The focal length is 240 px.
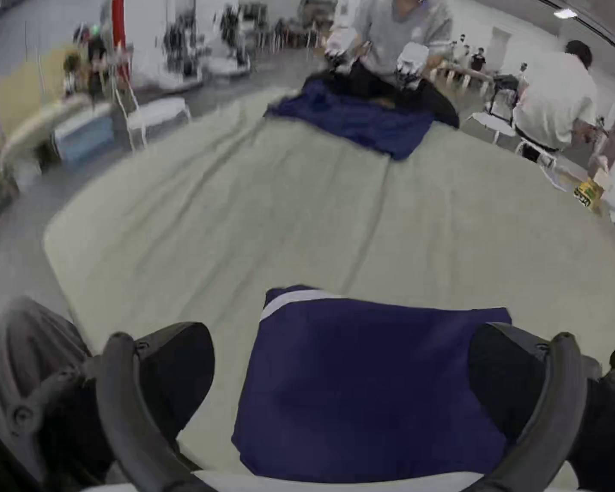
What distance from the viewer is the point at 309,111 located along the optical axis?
2.466ft

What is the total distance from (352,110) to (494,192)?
1.815ft

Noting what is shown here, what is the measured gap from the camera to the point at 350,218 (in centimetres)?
43.9

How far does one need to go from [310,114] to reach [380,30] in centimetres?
66.7

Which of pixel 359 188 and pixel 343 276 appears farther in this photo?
pixel 359 188

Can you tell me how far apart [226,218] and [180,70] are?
132.28 inches

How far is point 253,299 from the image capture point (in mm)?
340

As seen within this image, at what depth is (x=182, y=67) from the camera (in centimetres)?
239.6

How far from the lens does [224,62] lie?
110.37 inches

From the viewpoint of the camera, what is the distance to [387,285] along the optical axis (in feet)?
1.145

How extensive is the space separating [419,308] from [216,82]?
3828mm

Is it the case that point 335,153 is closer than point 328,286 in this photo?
No

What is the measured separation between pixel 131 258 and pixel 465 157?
2.992ft

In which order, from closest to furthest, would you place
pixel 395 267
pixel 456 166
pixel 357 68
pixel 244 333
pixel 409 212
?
pixel 244 333 → pixel 395 267 → pixel 409 212 → pixel 456 166 → pixel 357 68

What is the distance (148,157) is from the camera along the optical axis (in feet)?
1.972

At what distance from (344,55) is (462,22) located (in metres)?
8.228

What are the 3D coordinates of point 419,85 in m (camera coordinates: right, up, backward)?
(0.504, 0.737, -0.874)

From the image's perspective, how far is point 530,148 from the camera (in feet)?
2.916

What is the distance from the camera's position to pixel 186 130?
0.709 m

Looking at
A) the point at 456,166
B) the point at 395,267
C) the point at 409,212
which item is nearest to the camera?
the point at 395,267

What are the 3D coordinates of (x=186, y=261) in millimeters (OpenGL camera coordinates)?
(-203, -29, -380)

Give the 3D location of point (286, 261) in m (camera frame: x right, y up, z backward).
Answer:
(-0.032, -0.024, -0.382)
